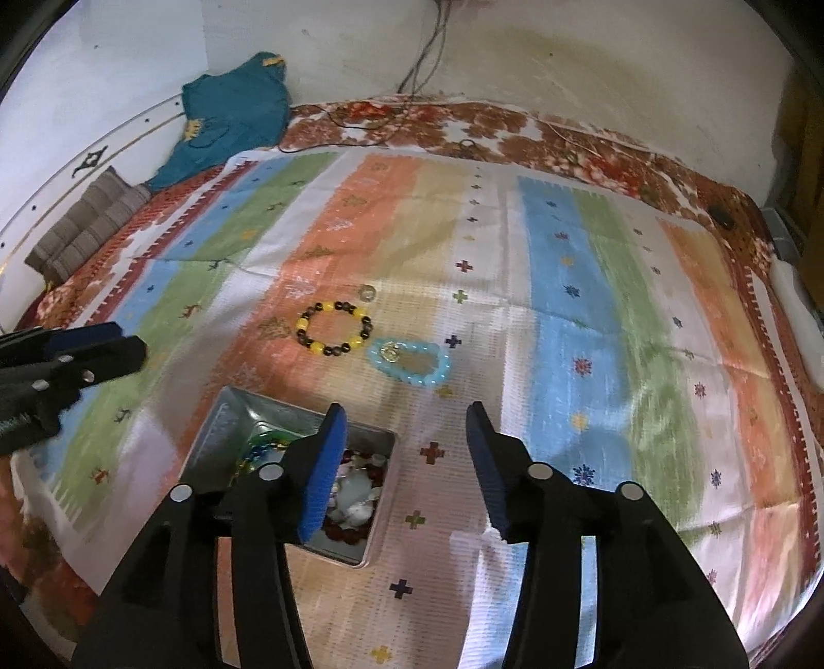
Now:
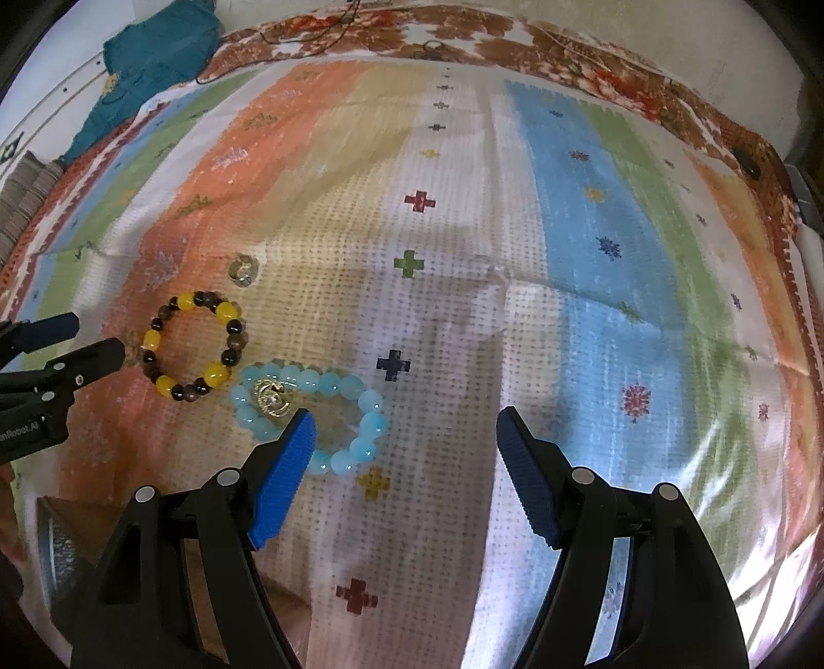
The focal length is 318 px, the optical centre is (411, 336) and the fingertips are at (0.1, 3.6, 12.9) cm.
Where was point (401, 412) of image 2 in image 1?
[457, 361]
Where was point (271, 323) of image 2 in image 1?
[386, 320]
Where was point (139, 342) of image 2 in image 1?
[290, 325]
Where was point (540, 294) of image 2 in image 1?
[525, 312]
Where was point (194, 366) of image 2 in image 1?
[338, 338]
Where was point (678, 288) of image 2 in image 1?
[616, 312]
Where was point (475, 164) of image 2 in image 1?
[495, 245]
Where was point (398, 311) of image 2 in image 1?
[455, 318]
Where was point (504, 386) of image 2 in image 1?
[507, 352]
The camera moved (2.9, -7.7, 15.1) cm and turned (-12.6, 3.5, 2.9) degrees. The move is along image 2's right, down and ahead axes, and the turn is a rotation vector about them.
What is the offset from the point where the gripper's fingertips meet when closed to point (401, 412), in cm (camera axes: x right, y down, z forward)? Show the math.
Match in image 1: (457, 361)
Lens distortion: small
Without the rotation = (457, 361) rotated by (12.6, -3.5, -2.9) degrees = (437, 289)
Shift in y = 289 - 412 = -123 px
Pixels from centre = 289 - 336 = -47 px
Depth = (focal length * move down - pixels from centre * move ahead) / shift = (318 * (-7.7) - (-47) * 15.1) / (-123) = (-2448.6 - (-709.7)) / (-123) = -1738.9 / (-123) = 14.1 cm
Right of the camera = (x - centre x) * depth / focal length = (401 - 411) * 14.1 / 318 = -0.4 cm
Down from the camera = (y - centre y) * depth / focal length = (412 - 336) * 14.1 / 318 = 3.4 cm
From the fingertips = (right, down, depth) - fingertips = (-0.4, 3.4, 14.1) - (0.1, 3.6, 12.9) = (-0.5, -0.2, 1.2) cm
Would closing now pinch that exact spot? maybe
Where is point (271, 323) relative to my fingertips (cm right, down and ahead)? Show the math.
Match in image 1: (386, 320)
Lens distortion: too large to triangulate
Estimated depth ≈ 15.7 cm
Right of the camera ≈ -7.4 cm
Down from the camera ≈ -0.7 cm
From the fingertips = (right, down, depth) - fingertips = (-7.4, -0.7, 15.7) - (0.1, 3.6, 12.9) = (-7.5, -4.3, 2.8) cm
Would closing now pinch that exact spot? no
